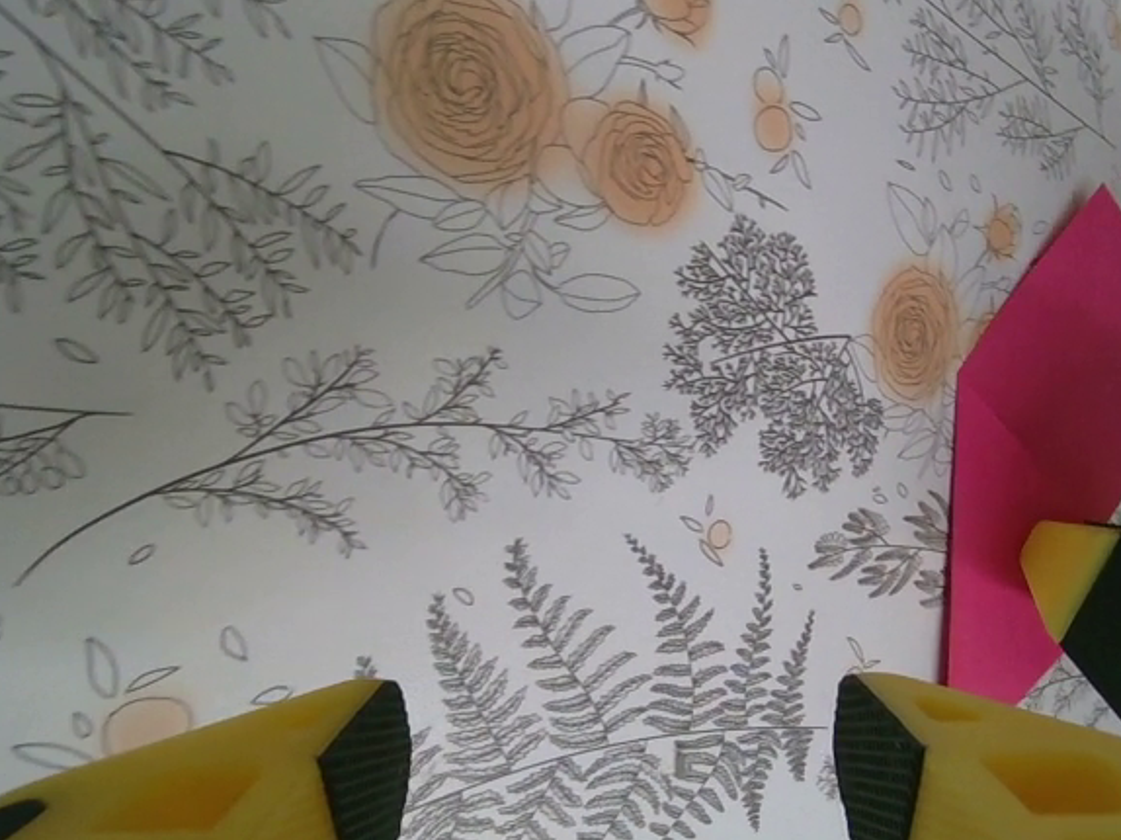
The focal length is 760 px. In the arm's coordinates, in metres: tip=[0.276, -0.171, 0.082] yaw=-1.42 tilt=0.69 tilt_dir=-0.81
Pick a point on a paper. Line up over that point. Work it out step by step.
Paper: pixel (1061, 411)
Going straight down, the gripper lands at: (423, 585)
Offset right in the picture ≈ 0.234 m
Offset up in the picture ≈ 0.025 m
Picture right, in the arm's axes = (cos(yaw), sin(yaw)) = (cos(-1.42), sin(-1.42)) = (0.150, -0.989)
Picture up, in the arm's axes = (-sin(yaw), cos(yaw)) = (0.989, 0.150)
Move = offset right × picture right + offset up × picture up = 0.234 × (0.150, -0.989) + 0.025 × (0.989, 0.150) = (0.060, -0.228) m
New position = tip + move = (0.276, -0.171) + (0.060, -0.228) = (0.336, -0.399) m
Distance to move = √(0.060² + (-0.228)²) = 0.236 m
Lined up already (within 0.02 m)? 0.236 ≥ 0.02, so no
